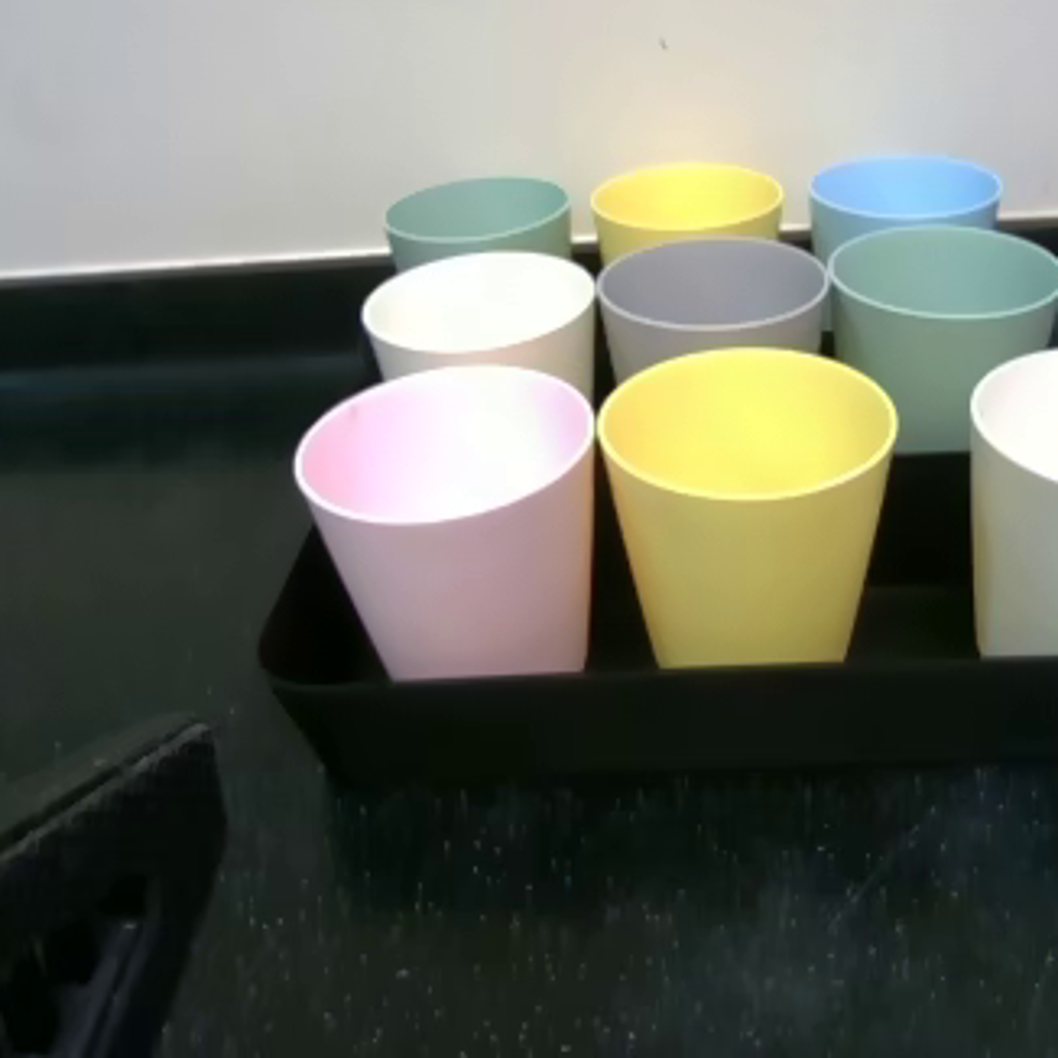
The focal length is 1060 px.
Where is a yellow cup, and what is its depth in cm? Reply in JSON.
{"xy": [748, 430], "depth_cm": 31.7}
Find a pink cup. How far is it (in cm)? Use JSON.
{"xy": [446, 459], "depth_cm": 31.3}
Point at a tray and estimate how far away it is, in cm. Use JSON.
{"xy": [923, 702], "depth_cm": 27.9}
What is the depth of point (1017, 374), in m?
0.29
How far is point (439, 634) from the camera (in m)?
0.27
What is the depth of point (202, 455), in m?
0.47
